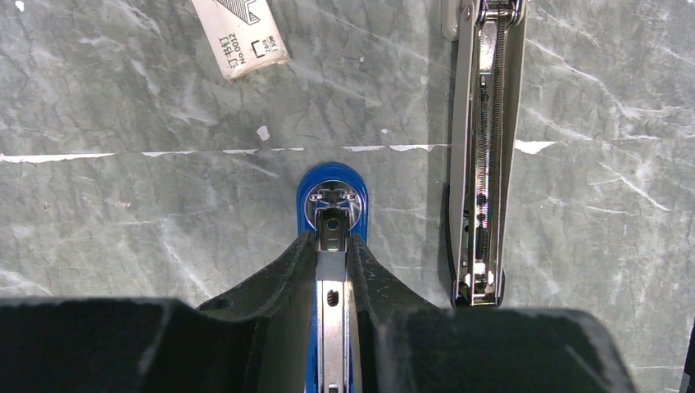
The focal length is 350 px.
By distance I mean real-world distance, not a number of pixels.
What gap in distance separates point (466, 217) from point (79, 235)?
0.652 ft

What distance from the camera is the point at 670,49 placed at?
180 millimetres

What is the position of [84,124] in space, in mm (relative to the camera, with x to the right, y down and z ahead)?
(-129, -37, 173)

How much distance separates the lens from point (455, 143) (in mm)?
171

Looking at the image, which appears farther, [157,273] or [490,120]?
[157,273]

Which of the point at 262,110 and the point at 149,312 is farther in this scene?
the point at 262,110

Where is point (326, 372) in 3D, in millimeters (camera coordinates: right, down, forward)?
(-10, 87, 176)

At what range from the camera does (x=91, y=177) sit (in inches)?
7.02

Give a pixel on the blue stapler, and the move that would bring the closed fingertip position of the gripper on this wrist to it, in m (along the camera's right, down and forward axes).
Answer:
[331, 170], offset (-0.001, -0.031, 0.027)

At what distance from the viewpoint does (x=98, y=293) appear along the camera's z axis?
19.2cm

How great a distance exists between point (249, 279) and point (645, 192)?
221mm

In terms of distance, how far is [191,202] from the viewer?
0.18m

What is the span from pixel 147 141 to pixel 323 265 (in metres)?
0.11

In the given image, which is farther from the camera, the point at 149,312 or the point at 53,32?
the point at 53,32

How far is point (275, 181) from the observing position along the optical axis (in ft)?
0.60

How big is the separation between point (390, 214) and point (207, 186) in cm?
9.7

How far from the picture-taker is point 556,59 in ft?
0.58

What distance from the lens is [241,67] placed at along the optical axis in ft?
0.51
